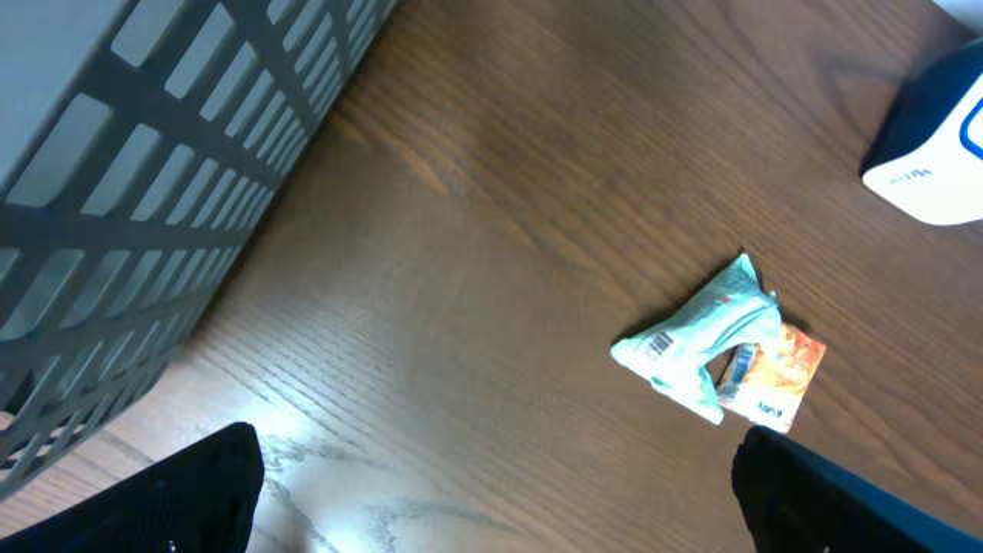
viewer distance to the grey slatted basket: 14.4 centimeters.
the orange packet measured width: 5.7 centimeters.
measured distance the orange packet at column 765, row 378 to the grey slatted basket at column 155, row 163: 37.7 centimeters.
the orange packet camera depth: 35.7 centimeters.
